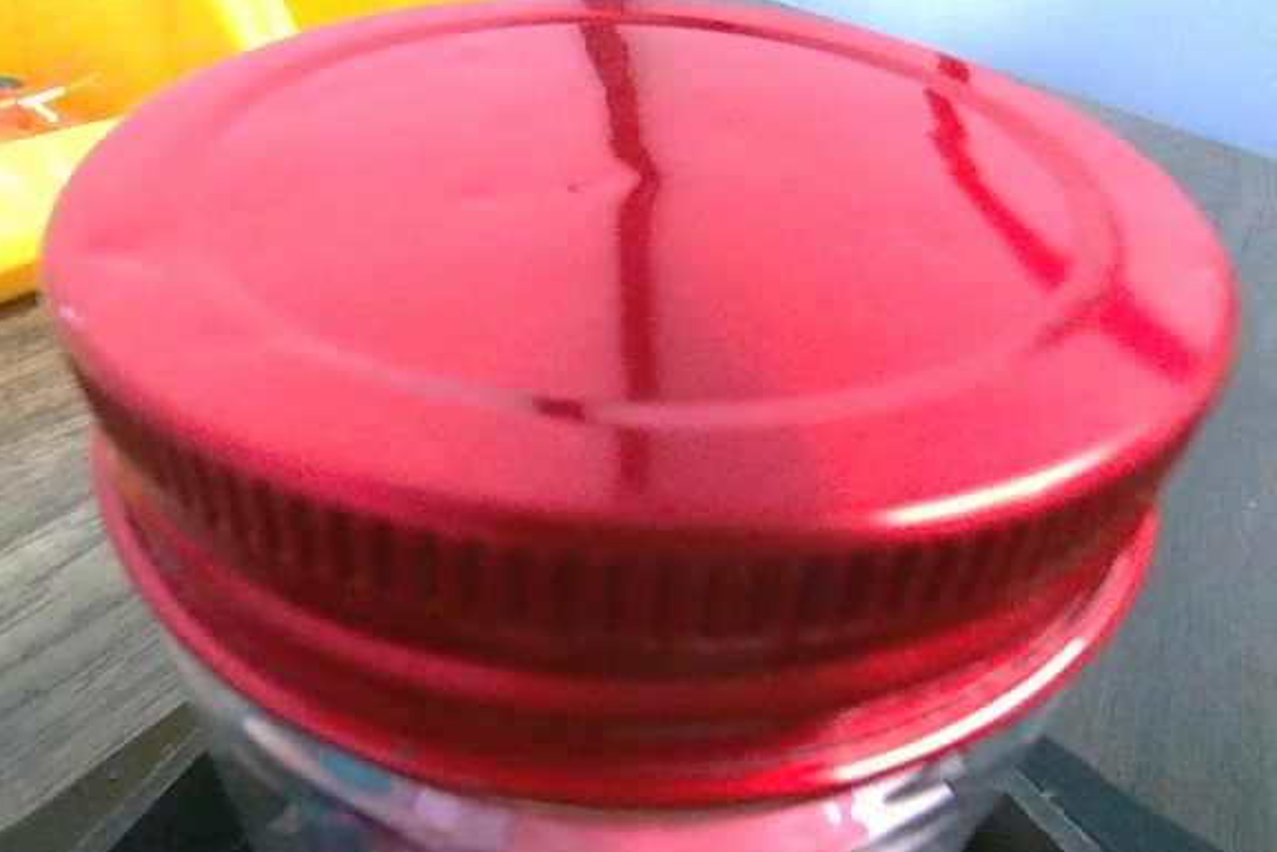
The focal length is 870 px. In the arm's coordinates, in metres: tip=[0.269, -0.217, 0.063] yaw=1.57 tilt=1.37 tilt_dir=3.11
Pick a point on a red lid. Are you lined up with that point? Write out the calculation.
Red lid: pixel (639, 387)
Spot straight below the gripper: (582, 712)
Offset right in the picture ~ -0.007 m (measured parallel to the ground, though from here the point appears right of the landing spot)
Offset up in the picture ~ -0.020 m (measured parallel to the ground, though from here the point appears above the landing spot)
Picture right, in the arm's axes = (cos(yaw), sin(yaw)) = (cos(1.57), sin(1.57)) = (0.001, 1.000)
Picture up, in the arm's axes = (-sin(yaw), cos(yaw)) = (-1.000, 0.001)
Move = offset right * picture right + offset up * picture up = -0.007 * (0.001, 1.000) + (-0.020) * (-1.000, 0.001) = (0.020, -0.007) m
New position = tip + move = (0.269, -0.217) + (0.020, -0.007) = (0.289, -0.224) m
Length of the move = sqrt(0.020**2 + (-0.007)**2) = 0.021 m
Lined up (within 0.02 m)? 0.021 >= 0.02, so no
